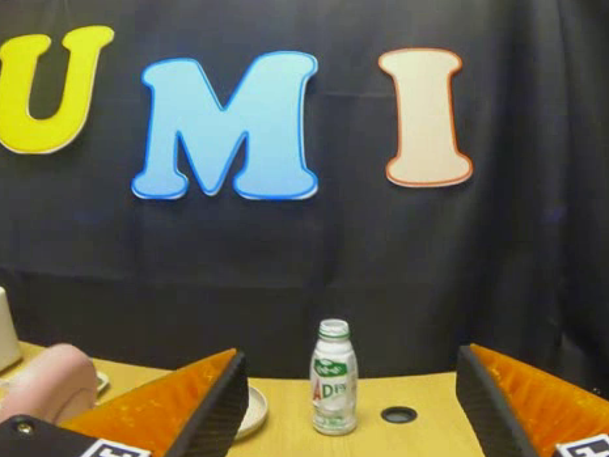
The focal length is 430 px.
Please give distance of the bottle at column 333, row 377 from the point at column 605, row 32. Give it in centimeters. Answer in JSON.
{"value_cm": 80.8}

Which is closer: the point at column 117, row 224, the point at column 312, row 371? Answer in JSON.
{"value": "point at column 312, row 371"}

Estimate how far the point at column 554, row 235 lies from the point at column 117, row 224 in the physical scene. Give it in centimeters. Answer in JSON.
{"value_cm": 82.6}

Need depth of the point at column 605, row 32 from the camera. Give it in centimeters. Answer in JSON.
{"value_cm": 56.6}

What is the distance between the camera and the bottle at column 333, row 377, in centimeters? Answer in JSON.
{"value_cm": 49.1}

